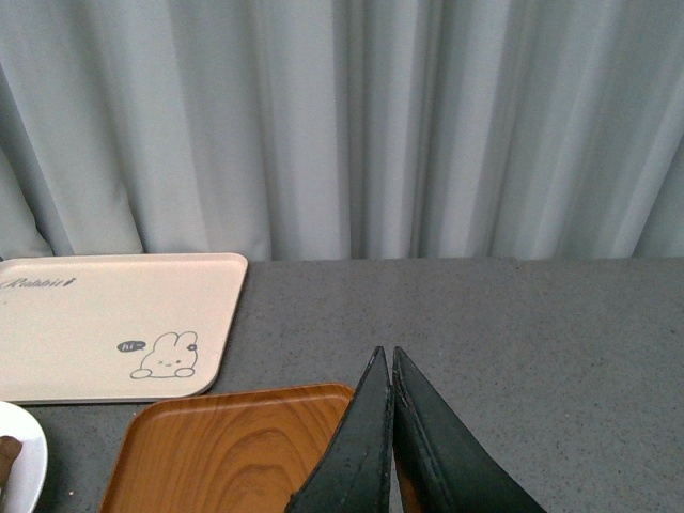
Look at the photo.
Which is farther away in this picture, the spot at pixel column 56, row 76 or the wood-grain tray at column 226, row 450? The spot at pixel column 56, row 76.
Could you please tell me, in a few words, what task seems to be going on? Possibly tabletop handling; the exact task is unclear.
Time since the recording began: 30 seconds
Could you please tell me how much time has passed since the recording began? 30 seconds have passed since the recording began.
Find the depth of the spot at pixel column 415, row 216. 64.4 cm.
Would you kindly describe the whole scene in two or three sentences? A dark grey surface stretches back to a light grey curtain, and its right side is mostly empty. On the left are a pale pinkish board with a rabbit drawing, a brown wood-grain tray and the edge of a white plate with a brown item on it. Two dark, pointed gripper fingers reach in from the bottom and cover part of the tray.
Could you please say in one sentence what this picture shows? It shows a dark gripper over a grey tabletop with a brown wood-grain tray, a pale board with a rabbit drawing, and part of a white plate, in front of a grey curtain.
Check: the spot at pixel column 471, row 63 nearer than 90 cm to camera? Yes.
